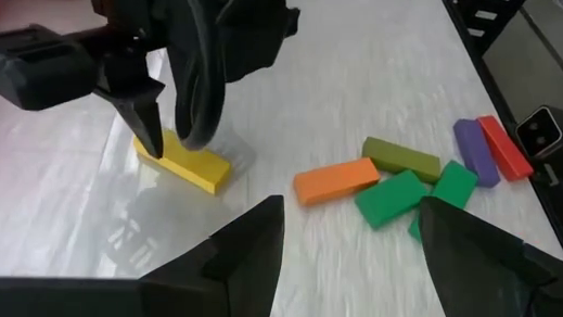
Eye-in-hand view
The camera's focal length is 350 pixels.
[request] I need to know which of the yellow bar located at 182,161 and point 295,13 is farther from the camera.
[reply] The yellow bar located at 182,161 is the farther one.
[request] Depth check: is point 247,48 in front of point 488,212 from the camera's point of view? Reply YES or NO.
[reply] YES
[request] Can you measure the yellow bar located at 182,161 to point 86,141?
[reply] Looks like 0.083 meters.
[request] From this vantage point, how far off is point 279,162?
[reply] Approximately 0.311 meters.
[request] Checking: how far is point 86,141 from my camera right now?
[reply] It's about 0.293 meters away.
[request] Check whether the distance from the camera to point 304,121 is below 0.77 meters. Reply YES or NO.
[reply] YES
[request] Determine the distance from point 295,13 to point 488,212.
[reply] Around 0.258 meters.
